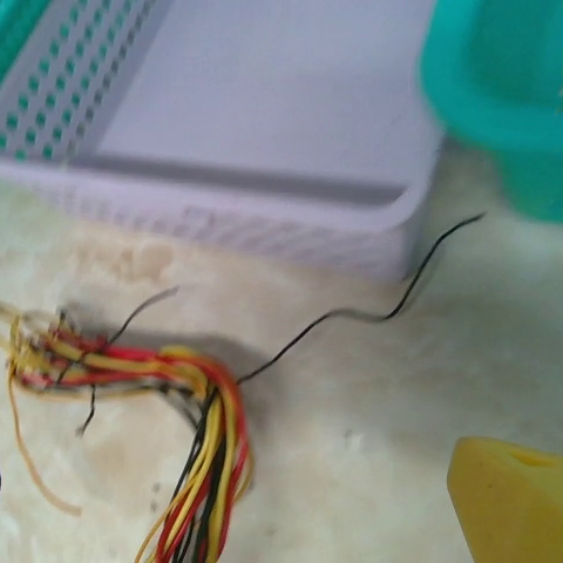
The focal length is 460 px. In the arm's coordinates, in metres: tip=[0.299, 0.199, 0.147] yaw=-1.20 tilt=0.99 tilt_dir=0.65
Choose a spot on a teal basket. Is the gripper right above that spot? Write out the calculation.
Teal basket: at (508, 65)
Going straight down, the gripper lands at: (340, 493)
Gap right in the image: about 0.099 m
Gap up in the image: about 0.156 m
Image right, in the arm's axes = (cos(yaw), sin(yaw)) = (cos(-1.20), sin(-1.20)) = (0.362, -0.932)
Image up, in the arm's axes = (-sin(yaw), cos(yaw)) = (0.932, 0.362)
Move = gap right * image right + gap up * image up = 0.099 * (0.362, -0.932) + 0.156 * (0.932, 0.362) = (0.181, -0.036) m
New position = tip + move = (0.299, 0.199) + (0.181, -0.036) = (0.480, 0.163) m
Distance to move = sqrt(0.181^2 + (-0.036)^2) = 0.185 m
Lined up (within 0.02 m)? 0.185 >= 0.02, so no
